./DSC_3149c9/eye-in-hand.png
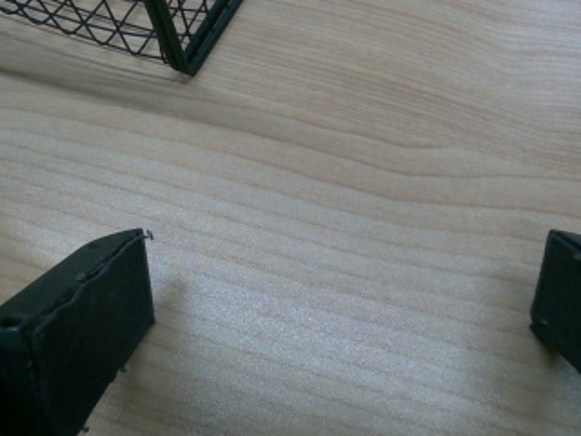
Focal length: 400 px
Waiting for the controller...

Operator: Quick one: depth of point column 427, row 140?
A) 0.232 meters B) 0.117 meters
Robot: B
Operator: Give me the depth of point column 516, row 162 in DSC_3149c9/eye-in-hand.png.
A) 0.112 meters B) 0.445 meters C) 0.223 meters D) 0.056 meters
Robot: A
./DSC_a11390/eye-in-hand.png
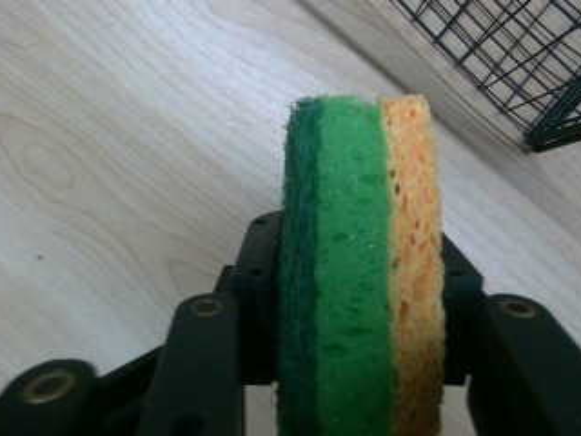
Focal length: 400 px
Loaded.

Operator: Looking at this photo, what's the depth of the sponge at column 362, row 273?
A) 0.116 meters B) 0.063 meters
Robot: B
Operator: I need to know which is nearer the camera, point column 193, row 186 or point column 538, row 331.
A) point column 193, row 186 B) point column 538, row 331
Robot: B
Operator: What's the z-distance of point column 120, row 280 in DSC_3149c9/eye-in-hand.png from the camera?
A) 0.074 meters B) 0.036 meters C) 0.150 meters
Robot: A
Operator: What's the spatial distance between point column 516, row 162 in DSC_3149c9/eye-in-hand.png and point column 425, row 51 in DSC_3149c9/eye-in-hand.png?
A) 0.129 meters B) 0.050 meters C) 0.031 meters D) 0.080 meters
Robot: B
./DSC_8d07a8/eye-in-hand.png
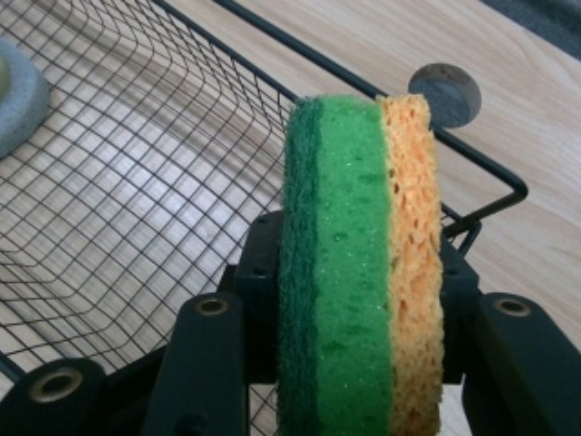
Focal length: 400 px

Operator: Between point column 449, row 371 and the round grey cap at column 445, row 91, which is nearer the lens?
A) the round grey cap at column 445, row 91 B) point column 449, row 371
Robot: B
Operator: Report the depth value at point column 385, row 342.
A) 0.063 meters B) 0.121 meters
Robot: A
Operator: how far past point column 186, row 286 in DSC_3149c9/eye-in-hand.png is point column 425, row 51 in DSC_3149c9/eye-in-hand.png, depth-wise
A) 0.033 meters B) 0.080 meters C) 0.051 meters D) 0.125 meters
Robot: A
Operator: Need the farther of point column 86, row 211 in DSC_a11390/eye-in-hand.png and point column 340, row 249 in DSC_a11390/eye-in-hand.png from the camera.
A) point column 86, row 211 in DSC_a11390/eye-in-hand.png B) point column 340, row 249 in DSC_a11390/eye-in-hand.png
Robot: A
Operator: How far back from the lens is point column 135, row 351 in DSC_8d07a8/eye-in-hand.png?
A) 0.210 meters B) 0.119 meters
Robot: A
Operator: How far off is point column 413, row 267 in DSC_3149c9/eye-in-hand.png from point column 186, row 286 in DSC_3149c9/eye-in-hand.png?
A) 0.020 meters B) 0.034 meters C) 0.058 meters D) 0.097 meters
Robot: C
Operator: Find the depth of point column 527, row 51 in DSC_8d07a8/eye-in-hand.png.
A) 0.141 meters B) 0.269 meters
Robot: B
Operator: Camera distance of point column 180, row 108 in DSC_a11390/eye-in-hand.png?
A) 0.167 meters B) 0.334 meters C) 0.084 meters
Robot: A
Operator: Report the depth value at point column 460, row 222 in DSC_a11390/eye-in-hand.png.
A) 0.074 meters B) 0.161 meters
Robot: B
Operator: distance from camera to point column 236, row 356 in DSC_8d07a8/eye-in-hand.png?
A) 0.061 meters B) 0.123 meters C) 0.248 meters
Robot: A
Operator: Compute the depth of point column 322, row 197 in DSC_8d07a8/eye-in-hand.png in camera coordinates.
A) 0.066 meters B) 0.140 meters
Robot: A
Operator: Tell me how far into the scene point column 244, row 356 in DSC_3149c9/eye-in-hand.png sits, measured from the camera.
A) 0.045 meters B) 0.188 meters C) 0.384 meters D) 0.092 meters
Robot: D
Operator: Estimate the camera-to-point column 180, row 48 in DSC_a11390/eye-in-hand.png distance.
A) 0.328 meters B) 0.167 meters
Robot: B
